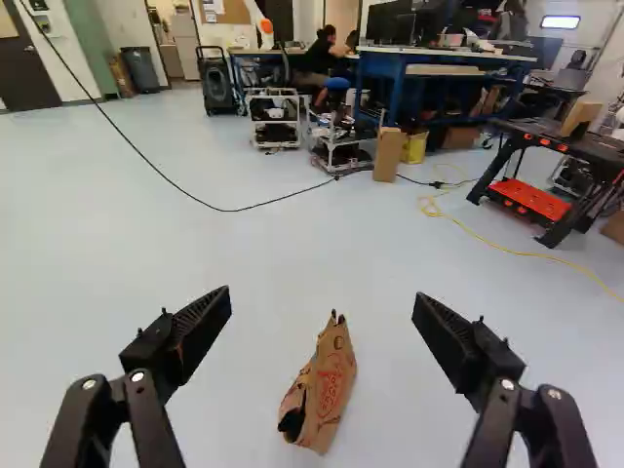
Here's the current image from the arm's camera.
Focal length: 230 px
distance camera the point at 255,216 1.732 m
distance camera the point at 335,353 0.740 m
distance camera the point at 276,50 3.086 m
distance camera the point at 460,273 1.325 m
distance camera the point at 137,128 3.427 m
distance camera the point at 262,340 1.019 m
